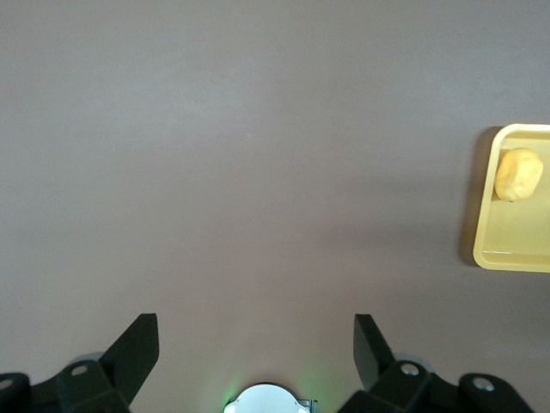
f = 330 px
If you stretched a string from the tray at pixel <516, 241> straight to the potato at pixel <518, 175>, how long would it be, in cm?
I'd say 13.9 centimeters.

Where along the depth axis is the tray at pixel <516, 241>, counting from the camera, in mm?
Somewhere near 619 millimeters.

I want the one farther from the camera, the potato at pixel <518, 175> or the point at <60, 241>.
That would be the point at <60, 241>.

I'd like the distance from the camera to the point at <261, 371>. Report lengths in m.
Around 0.703 meters.

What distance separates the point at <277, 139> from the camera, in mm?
Looks like 606 millimeters.

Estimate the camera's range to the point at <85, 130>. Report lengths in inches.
Estimated at 24.6 inches.

